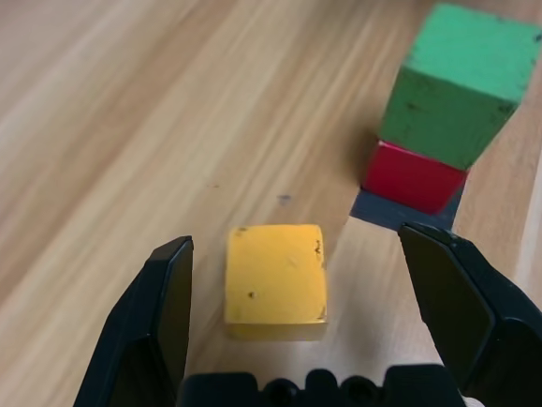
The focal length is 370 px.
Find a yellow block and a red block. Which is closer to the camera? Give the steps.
Yellow block: pixel (276, 293), depth ≈ 13.8 cm
Red block: pixel (415, 177), depth ≈ 17.0 cm
Compare the depths: 13.8 < 17.0
Answer: yellow block
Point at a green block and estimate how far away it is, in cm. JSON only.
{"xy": [458, 85], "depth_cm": 12.7}
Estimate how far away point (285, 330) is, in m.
0.144
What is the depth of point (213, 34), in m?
0.251
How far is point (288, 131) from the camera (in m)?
0.214
